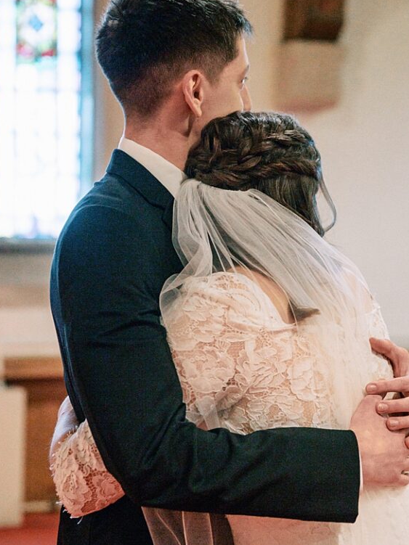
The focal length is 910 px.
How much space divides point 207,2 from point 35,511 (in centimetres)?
495

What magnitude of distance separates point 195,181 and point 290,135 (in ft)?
0.60

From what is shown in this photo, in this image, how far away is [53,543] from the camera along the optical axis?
5.28m

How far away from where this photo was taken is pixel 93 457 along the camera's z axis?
1.48 meters

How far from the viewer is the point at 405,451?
1.48 m

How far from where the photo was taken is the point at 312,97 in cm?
654

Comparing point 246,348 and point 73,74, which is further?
point 73,74

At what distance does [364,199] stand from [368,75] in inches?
36.8

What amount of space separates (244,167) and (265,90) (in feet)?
16.7

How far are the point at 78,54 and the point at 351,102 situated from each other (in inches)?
80.0

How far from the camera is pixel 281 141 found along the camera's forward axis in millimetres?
1556

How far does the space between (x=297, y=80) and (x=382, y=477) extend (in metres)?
5.28

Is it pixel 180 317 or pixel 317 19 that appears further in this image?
pixel 317 19

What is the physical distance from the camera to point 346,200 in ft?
22.3

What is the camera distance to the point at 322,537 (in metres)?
1.46

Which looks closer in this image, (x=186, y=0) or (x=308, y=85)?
(x=186, y=0)

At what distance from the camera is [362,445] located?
1.43 m

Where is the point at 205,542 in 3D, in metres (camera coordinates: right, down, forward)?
(0.00, 0.44, 1.48)

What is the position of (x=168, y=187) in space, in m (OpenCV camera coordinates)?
(-0.06, -0.15, 1.61)

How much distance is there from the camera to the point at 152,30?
156cm

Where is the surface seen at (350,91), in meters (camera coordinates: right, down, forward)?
(1.09, -1.35, 6.77)
